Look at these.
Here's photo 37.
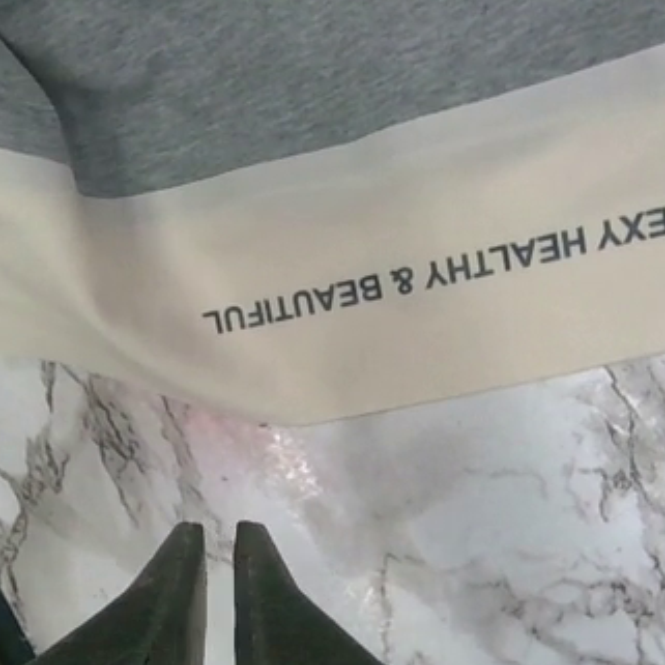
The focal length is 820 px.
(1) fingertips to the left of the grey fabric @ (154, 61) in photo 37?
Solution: no
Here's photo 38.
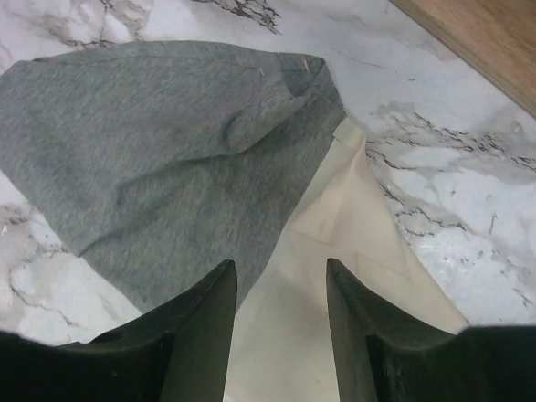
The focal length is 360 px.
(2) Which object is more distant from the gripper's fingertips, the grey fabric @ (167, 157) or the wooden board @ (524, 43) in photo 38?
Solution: wooden board
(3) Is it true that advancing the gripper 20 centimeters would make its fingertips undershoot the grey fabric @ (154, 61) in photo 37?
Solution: no
